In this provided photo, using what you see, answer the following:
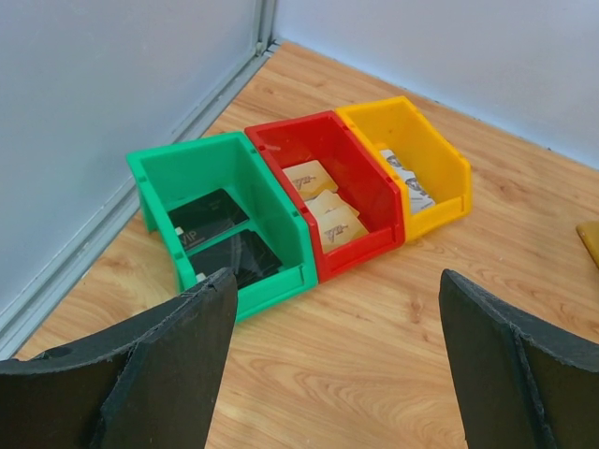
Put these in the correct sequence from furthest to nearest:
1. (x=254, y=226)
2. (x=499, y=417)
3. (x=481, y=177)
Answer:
(x=481, y=177), (x=254, y=226), (x=499, y=417)

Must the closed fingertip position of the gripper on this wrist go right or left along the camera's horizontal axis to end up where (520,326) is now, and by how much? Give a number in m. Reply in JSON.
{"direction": "right", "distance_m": 0.036}

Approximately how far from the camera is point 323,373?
0.38 metres

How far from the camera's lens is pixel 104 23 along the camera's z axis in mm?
382

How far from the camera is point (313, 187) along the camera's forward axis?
510 mm

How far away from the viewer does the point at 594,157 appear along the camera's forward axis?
2.241ft

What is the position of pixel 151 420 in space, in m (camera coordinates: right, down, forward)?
(-0.030, 0.040, 0.084)

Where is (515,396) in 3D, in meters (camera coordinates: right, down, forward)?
(0.045, 0.036, 0.080)

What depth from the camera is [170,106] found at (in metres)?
0.55

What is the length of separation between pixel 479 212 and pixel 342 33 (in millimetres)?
397

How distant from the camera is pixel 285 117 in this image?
596mm

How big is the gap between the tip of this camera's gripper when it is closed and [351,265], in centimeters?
27.7

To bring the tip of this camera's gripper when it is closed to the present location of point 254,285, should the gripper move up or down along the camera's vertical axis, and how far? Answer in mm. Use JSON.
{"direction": "down", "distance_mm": 37}

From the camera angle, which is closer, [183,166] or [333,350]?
[333,350]

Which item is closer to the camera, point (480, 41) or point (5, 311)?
point (5, 311)

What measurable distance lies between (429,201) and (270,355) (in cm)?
29.7

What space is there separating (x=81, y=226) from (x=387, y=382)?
361mm

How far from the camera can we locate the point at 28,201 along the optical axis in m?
0.38

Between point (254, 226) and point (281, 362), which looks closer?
point (281, 362)

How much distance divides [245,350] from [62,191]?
235mm

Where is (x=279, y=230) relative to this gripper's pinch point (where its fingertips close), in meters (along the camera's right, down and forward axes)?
(-0.034, -0.013, 0.271)

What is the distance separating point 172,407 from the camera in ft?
0.31

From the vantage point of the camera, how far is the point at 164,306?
0.352ft

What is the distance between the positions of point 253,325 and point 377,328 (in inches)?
5.06

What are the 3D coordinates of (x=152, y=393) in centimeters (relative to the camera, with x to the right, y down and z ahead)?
(-2.9, 3.4, 8.4)

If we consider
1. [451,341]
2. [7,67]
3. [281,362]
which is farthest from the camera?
[281,362]

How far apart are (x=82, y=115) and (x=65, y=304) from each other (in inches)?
6.92
